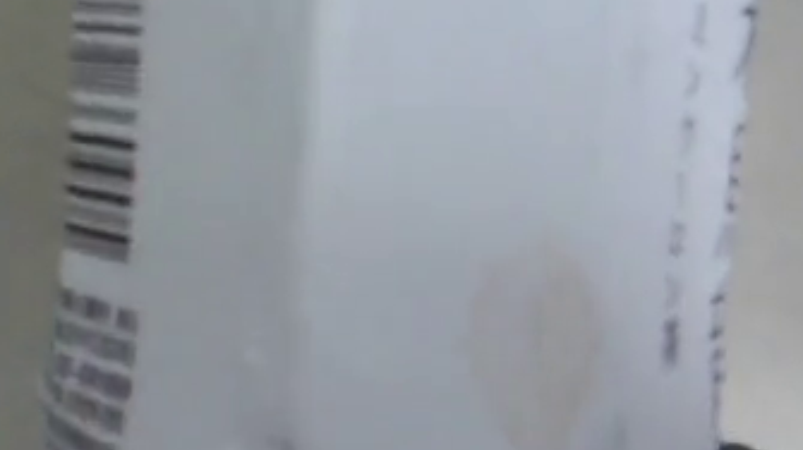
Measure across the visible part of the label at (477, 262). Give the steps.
Physical span ≈ 5.6 cm
Edge pixels: (65, 239), (725, 277)
Span in the image = √((725 - 65)² + (277 - 239)²) = 661 px
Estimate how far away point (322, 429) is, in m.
0.09
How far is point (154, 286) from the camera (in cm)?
9.2
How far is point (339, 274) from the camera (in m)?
0.08
